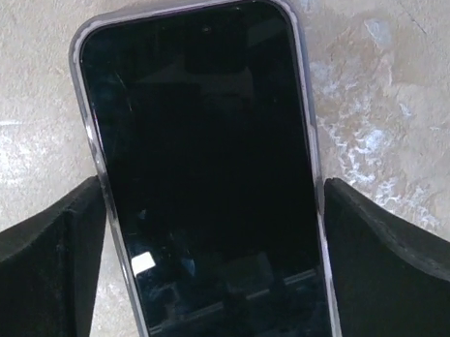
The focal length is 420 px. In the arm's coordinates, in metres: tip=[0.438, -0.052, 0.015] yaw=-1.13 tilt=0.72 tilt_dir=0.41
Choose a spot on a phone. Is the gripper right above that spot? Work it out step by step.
Phone: pixel (189, 69)
Where the gripper would land: (217, 186)
Gap right in the picture ≈ -0.008 m
Gap up in the picture ≈ 0.041 m
Picture right, in the arm's axes = (cos(yaw), sin(yaw)) = (cos(-1.13), sin(-1.13)) = (0.427, -0.904)
Picture up, in the arm's axes = (-sin(yaw), cos(yaw)) = (0.904, 0.427)
Move = gap right × picture right + gap up × picture up = -0.008 × (0.427, -0.904) + 0.041 × (0.904, 0.427) = (0.034, 0.025) m
Goal = tip + move = (0.438, -0.052) + (0.034, 0.025) = (0.472, -0.027) m
Distance to move = √(0.034² + 0.025²) = 0.042 m
Lined up (within 0.02 m)? 0.042 ≥ 0.02, so no
